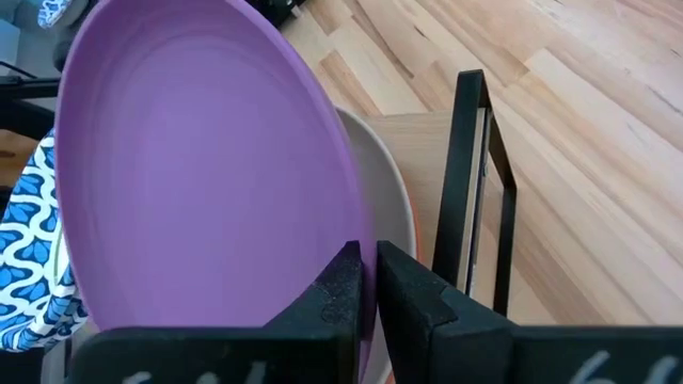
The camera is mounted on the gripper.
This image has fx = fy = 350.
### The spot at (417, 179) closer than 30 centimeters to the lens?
yes

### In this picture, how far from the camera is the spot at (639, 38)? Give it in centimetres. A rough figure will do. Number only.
29

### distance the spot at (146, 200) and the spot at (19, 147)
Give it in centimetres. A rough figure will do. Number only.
134

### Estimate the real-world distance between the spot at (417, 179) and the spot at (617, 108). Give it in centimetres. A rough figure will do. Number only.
22

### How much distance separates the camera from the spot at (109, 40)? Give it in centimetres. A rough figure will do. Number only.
15

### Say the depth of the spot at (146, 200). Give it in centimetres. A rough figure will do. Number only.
17

